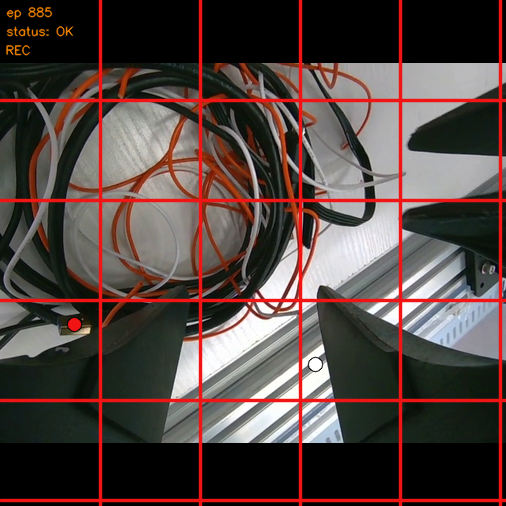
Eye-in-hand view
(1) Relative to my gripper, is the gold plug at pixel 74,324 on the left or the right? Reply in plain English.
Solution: My answer: left.
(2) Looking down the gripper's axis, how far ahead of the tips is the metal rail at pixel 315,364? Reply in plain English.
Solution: 1.4 centimeters in the pointing direction.
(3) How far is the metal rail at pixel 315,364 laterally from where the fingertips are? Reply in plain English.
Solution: Best guess: 5.9 centimeters to the right.
